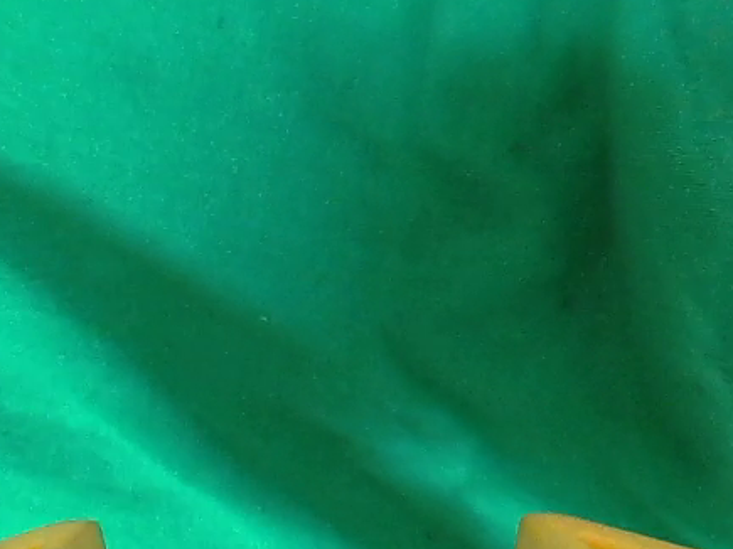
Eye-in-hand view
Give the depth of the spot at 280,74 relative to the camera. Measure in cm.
16.3 centimeters.
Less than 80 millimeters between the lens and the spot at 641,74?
No.
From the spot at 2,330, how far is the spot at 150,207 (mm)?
51 millimeters.
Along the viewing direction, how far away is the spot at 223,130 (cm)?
16.2 centimeters.
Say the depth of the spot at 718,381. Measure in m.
0.152 meters.
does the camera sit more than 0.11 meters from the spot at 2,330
Yes.
